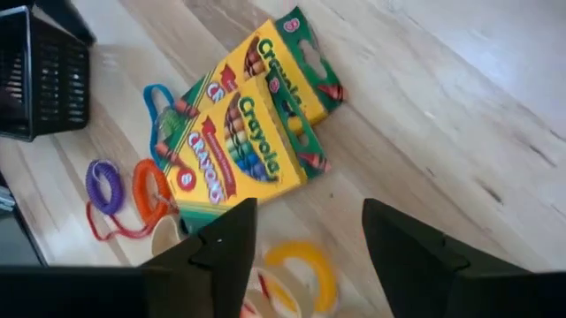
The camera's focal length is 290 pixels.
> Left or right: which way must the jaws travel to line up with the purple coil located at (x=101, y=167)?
left
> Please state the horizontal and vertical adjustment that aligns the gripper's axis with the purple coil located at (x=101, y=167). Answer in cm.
left by 18.7 cm, down by 4.8 cm
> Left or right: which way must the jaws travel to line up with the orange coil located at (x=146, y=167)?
left
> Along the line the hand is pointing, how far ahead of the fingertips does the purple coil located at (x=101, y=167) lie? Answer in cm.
~16.1 cm
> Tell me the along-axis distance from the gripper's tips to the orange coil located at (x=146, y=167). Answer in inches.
~5.5 in
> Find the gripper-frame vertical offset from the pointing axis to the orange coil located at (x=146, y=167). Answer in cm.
down by 4.0 cm
